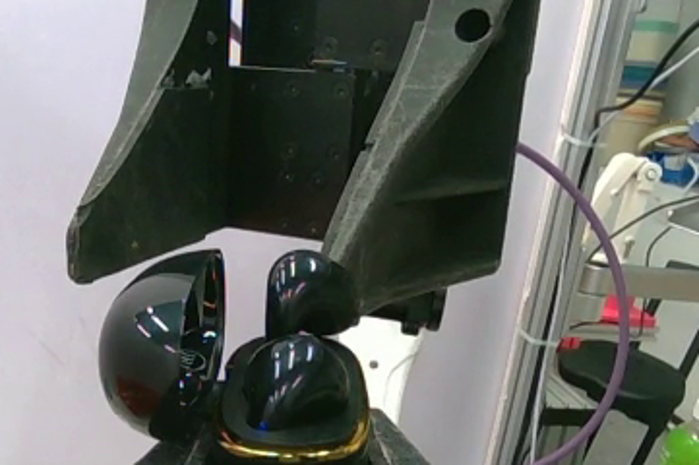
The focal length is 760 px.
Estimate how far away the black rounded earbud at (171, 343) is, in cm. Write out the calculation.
Real size ≈ 2.0 cm
Edge pixels: (99, 340), (219, 346)
Size in pixels = √((219 − 99)² + (346 − 340)²) = 120 px
Distance from the camera = focal length × real size ÷ size in pixels = 760 × 2.0 ÷ 120 = 12.7 cm
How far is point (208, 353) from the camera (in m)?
0.126
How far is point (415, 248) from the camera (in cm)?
19.1
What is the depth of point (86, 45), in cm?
65.8
